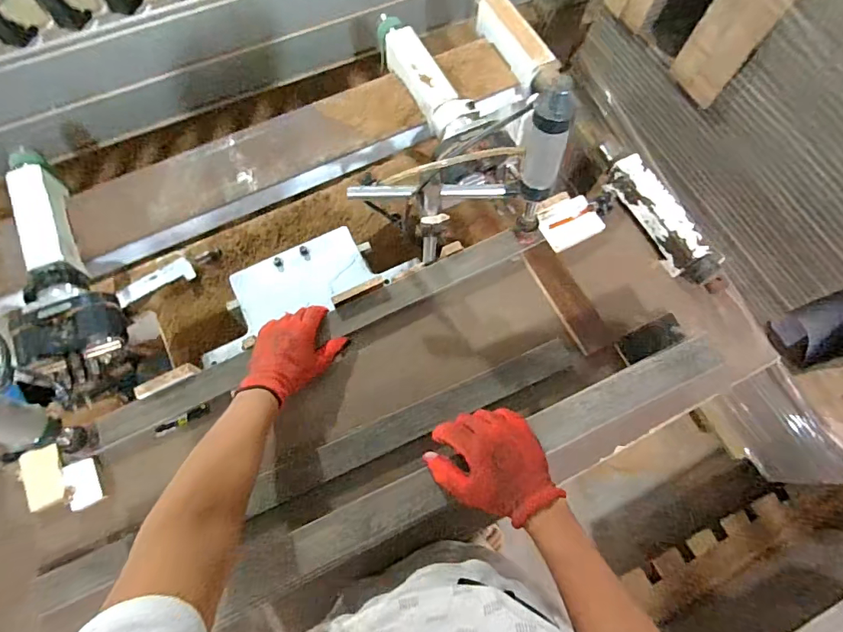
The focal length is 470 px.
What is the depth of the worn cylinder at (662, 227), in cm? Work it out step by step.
Edges: (614, 161), (709, 281)
Physical span ≈ 24.7 cm
Span in the image = √((709 − 614)² + (281 − 161)²) = 153 px
Distance from the camera = focal length × physical span ÷ span in the image = 470 × 24.7 ÷ 153 = 75.9 cm
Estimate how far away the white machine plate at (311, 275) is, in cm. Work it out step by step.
Edges: (240, 309), (363, 256)
Physical span ≈ 23.5 cm
Span in the image = √((363 − 240)² + (309 − 256)²) = 134 px
Distance from the camera = focal length × physical span ÷ span in the image = 470 × 23.5 ÷ 134 = 82.4 cm
